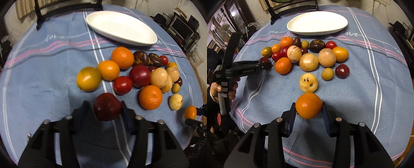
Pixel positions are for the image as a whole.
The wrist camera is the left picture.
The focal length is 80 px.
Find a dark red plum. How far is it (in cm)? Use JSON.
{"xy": [107, 106], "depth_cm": 9.2}
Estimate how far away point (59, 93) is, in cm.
11.8
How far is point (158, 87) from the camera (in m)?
0.122
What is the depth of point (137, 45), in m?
0.175
